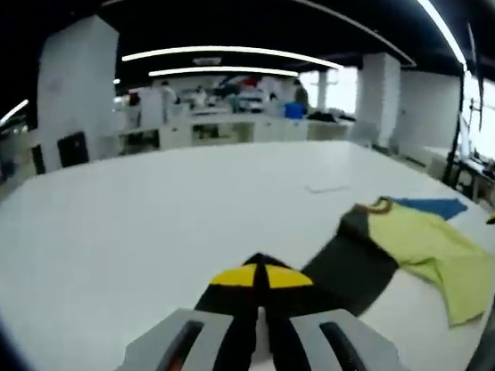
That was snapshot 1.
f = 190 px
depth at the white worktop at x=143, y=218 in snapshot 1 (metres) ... 0.38
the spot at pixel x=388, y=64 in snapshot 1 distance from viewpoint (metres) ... 2.62
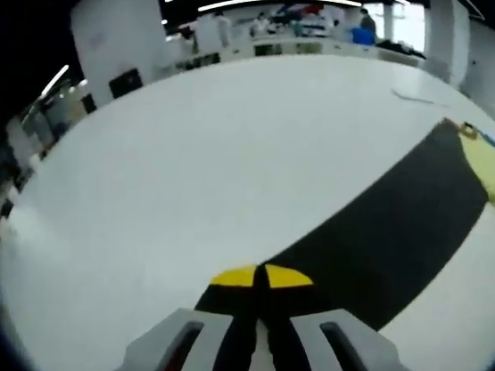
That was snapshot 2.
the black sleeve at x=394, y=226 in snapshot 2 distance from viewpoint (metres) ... 0.12
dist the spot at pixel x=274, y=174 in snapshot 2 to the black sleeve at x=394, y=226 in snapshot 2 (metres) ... 0.12
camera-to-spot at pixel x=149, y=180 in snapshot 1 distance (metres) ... 0.57
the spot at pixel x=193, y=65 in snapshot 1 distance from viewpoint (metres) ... 4.71
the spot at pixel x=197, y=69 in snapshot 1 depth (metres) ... 4.86
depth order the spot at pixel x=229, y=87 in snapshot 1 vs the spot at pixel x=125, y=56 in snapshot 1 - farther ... spot at pixel x=229, y=87 in snapshot 1
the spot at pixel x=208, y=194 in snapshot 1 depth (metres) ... 0.49
